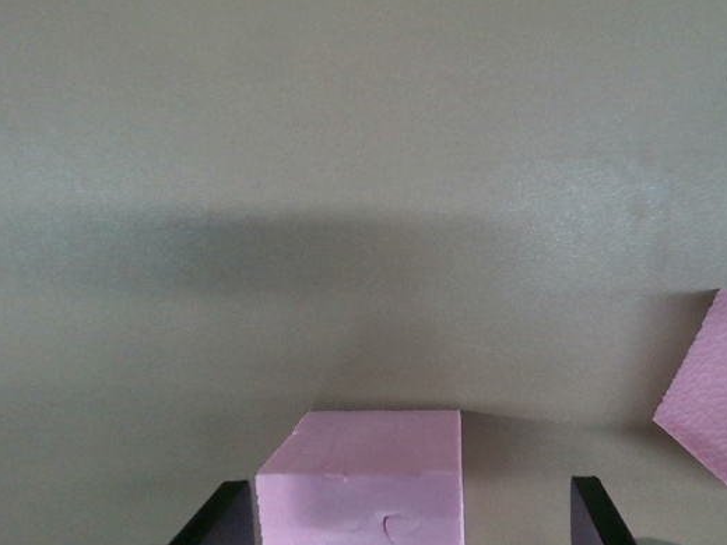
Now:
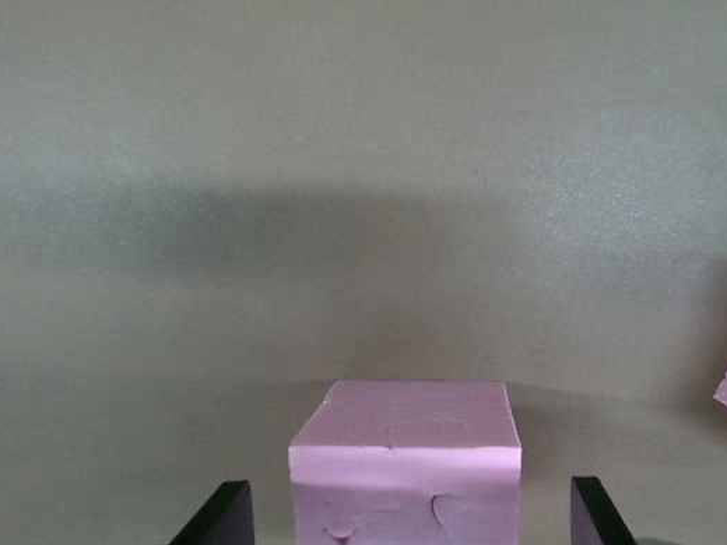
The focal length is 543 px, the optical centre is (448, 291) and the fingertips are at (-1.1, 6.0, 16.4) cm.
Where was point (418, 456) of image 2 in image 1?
[371, 481]
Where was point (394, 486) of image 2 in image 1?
[350, 509]
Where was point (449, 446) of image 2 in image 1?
[400, 472]
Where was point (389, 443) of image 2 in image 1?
[345, 471]
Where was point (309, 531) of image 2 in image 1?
out of view
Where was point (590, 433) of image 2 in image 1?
[540, 455]
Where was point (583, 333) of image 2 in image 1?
[531, 363]
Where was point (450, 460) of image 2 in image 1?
[400, 485]
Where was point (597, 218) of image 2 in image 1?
[539, 260]
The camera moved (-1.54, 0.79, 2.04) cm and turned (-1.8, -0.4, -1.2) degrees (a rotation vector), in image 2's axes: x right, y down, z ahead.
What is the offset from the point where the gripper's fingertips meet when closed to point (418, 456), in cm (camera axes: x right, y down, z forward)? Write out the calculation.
In image 1: (371, 481)
Lens distortion: small
Corrected for the turn = (371, 481) rotated by (1.8, 0.4, 1.2) degrees = (372, 460)
Shift in x = 372 - 418 = -46 px
Pixels from centre = 372 - 448 = -76 px
Depth = (focal length · move right - pixels from centre · move ahead) / shift = (543 · (-1.54) - (-76) · 2.04) / (-46) = (-836.22 - (-155.04)) / (-46) = -681.18 / (-46) = 14.8 cm
Right of the camera = (x - centre x) · depth / focal length = (418 - 448) · 14.8 / 543 = -0.8 cm
Down from the camera = (y - centre y) · depth / focal length = (456 - 291) · 14.8 / 543 = 4.5 cm
From the fingertips = (right, down, depth) - fingertips = (-0.8, 4.5, 14.8) - (-1.1, 6.0, 16.4) = (0.3, -1.5, -1.6) cm
Between the fingers? maybe
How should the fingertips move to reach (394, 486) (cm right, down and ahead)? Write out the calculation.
In image 1: (350, 509)
Lens distortion: small
Corrected for the turn = (350, 509) rotated by (1.8, 0.4, 1.2) degrees = (351, 487)
Shift in x = 351 - 394 = -43 px
Pixels from centre = 351 - 448 = -97 px
Depth = (focal length · move right - pixels from centre · move ahead) / shift = (543 · (-1.54) - (-97) · 2.04) / (-43) = (-836.22 - (-197.88)) / (-43) = -638.34 / (-43) = 14.8 cm
Right of the camera = (x - centre x) · depth / focal length = (394 - 448) · 14.8 / 543 = -1.5 cm
Down from the camera = (y - centre y) · depth / focal length = (486 - 291) · 14.8 / 543 = 5.3 cm
From the fingertips = (right, down, depth) - fingertips = (-1.5, 5.3, 14.8) - (-1.1, 6.0, 16.4) = (-0.4, -0.7, -1.6) cm
Between the fingers? yes
